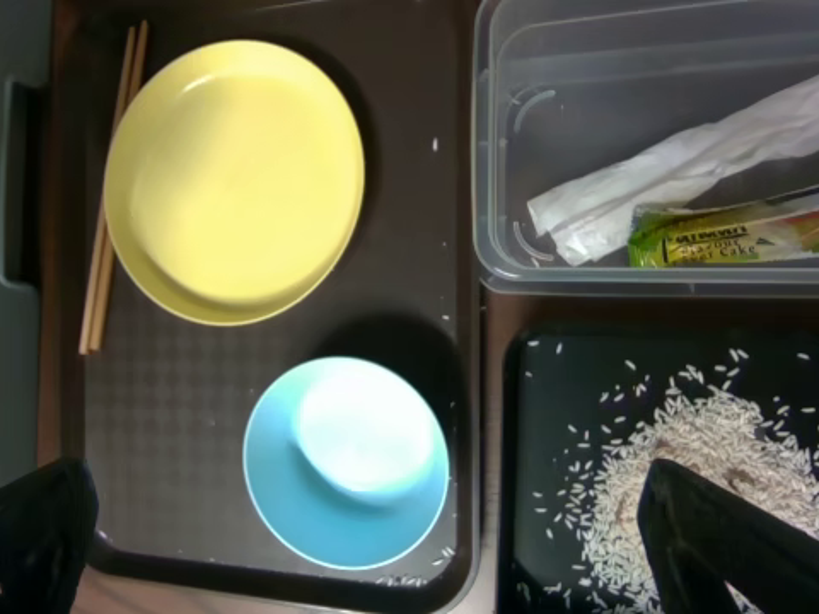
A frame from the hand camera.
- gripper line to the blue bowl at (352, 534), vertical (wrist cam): Down by 19.3 cm
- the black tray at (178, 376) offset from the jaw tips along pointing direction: 26.1 cm
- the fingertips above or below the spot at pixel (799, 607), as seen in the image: Above
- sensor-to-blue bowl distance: 33.3 cm
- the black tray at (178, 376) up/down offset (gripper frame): Down by 13.7 cm
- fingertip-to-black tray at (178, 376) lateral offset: Left by 13.0 cm
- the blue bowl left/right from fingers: Left by 0.6 cm
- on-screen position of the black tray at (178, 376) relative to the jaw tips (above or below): Above
